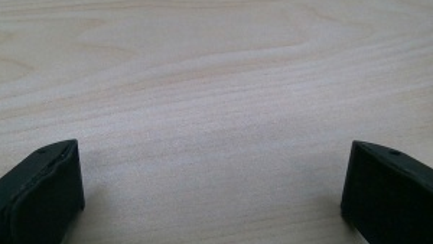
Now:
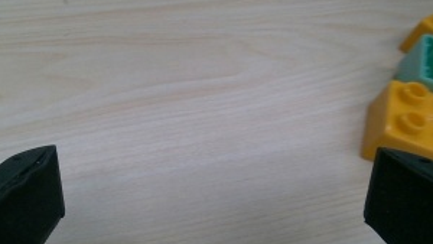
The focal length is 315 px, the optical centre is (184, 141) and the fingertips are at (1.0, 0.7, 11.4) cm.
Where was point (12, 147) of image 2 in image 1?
[45, 126]
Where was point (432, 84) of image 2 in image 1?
out of view
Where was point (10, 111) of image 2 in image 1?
[43, 85]
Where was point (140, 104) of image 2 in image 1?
[189, 78]
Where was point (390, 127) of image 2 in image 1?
out of view
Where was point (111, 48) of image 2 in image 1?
[154, 13]
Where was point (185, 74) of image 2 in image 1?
[240, 43]
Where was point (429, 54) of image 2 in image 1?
out of view
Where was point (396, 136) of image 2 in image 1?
out of view
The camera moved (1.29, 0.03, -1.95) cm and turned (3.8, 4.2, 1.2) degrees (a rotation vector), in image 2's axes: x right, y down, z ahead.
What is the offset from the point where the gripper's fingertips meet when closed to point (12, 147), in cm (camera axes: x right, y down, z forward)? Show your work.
Same point in image 1: (45, 126)
Lens distortion: small
Corrected for the turn = (45, 126) rotated by (-3.8, -4.2, -1.2) degrees = (16, 150)
Shift in x = 16 - 12 = 4 px, too small to triangulate
Depth ≈ 13.4 cm
Right of the camera = (x - centre x) · depth / focal length = (12 - 184) · 13.4 / 315 = -7.3 cm
Down from the camera = (y - centre y) · depth / focal length = (147 - 141) · 13.4 / 315 = 0.3 cm
From the fingertips = (right, down, depth) - fingertips = (-7.3, 0.3, 13.4) - (1.0, 0.7, 11.4) = (-8.3, -0.4, 2.0) cm
Between the fingers? no
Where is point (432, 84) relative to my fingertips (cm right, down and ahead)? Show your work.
Same point in image 1: out of view, so can't triangulate
Depth ≈ 13.0 cm
Right of the camera ≈ 10.4 cm
Down from the camera ≈ -2.4 cm
From the fingertips = (right, down, depth) - fingertips = (10.4, -2.4, 13.0) - (1.0, 0.7, 11.4) = (9.4, -3.1, 1.6) cm
Between the fingers? no
